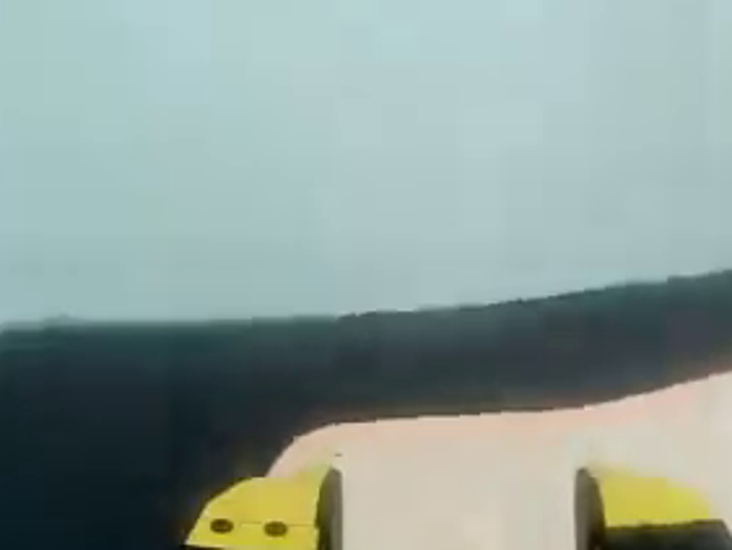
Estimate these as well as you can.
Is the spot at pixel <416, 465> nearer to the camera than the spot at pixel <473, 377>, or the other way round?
spot at pixel <416, 465>
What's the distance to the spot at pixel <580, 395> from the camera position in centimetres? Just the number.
33.2
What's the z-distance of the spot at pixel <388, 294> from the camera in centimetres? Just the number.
54.2
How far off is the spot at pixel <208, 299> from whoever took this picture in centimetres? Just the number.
51.4
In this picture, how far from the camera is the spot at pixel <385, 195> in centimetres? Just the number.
51.7
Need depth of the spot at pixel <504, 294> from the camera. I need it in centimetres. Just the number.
56.3
